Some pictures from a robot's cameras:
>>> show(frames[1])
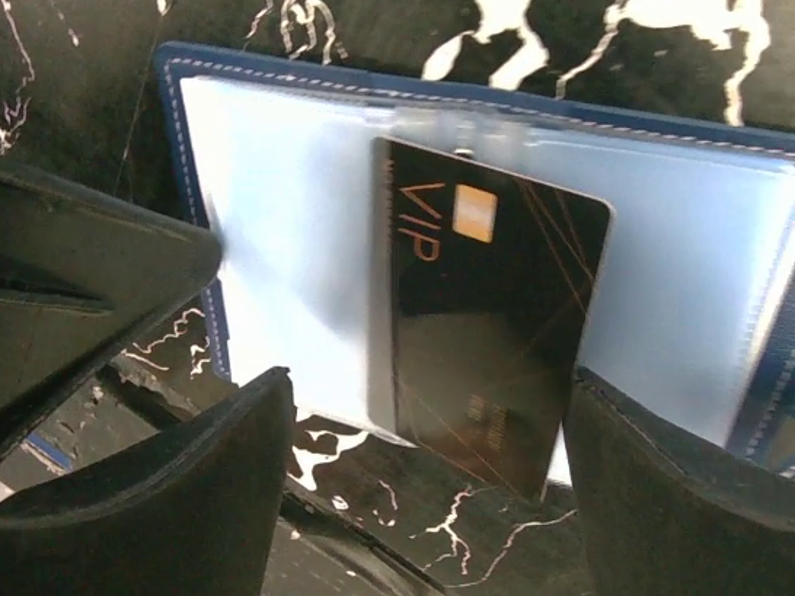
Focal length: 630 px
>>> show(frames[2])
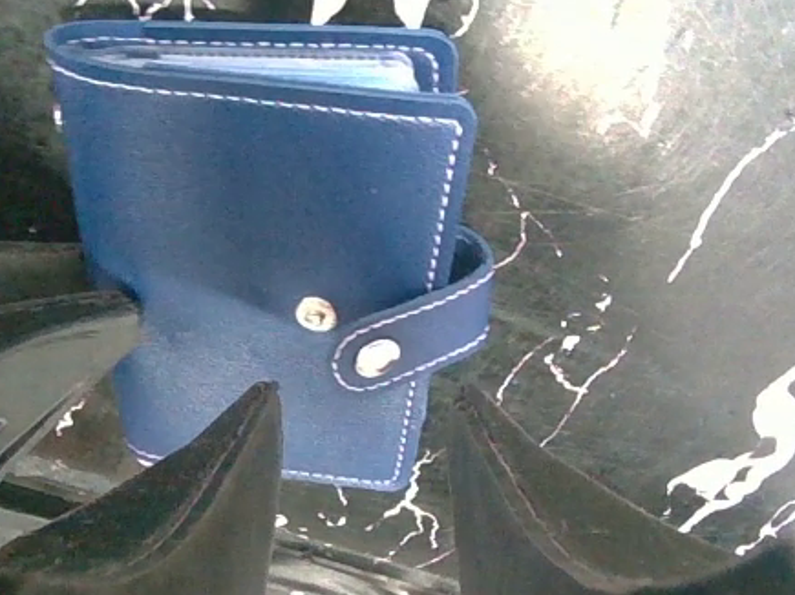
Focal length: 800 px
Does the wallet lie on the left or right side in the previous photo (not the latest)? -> Right.
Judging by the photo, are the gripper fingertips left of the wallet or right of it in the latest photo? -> Right.
